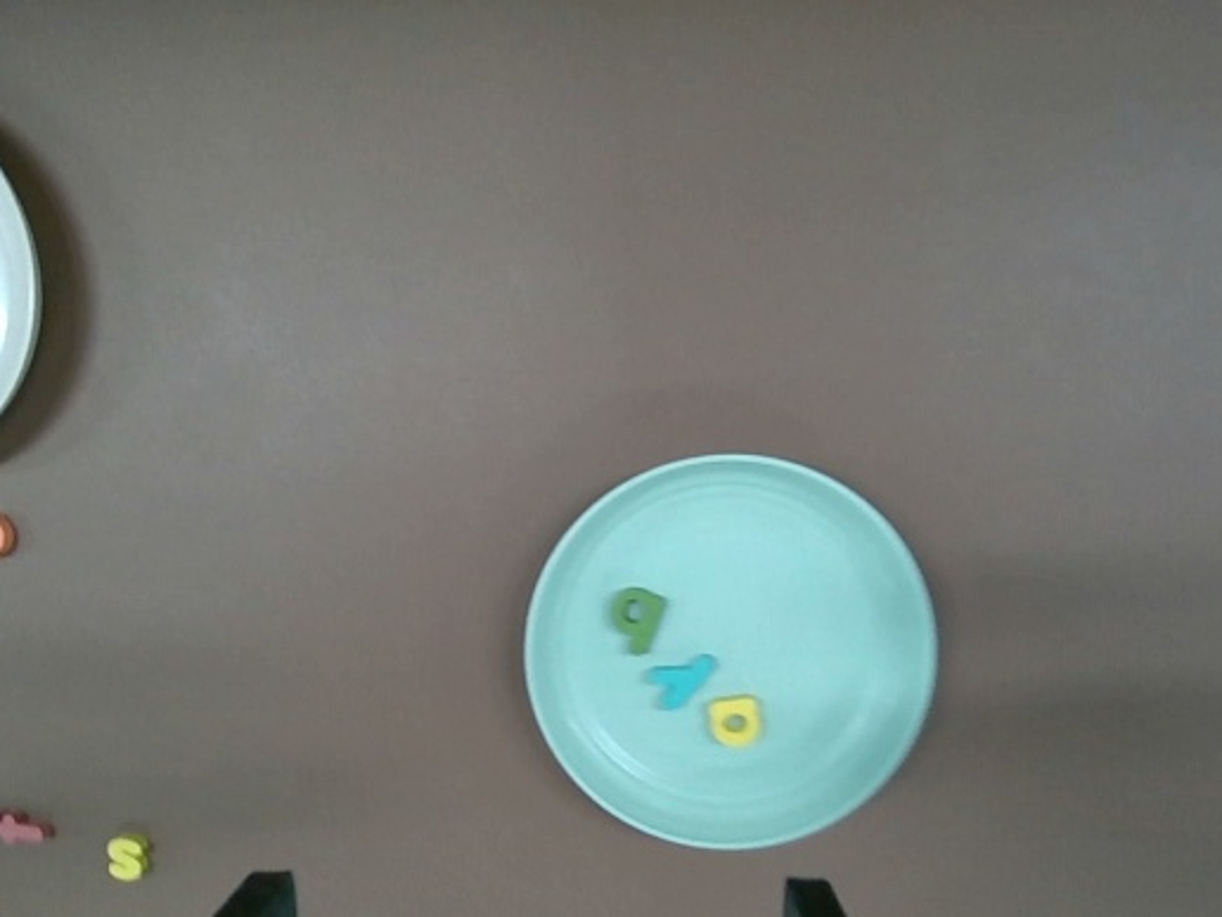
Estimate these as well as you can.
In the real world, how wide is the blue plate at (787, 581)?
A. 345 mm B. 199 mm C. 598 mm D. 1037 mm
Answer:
B.
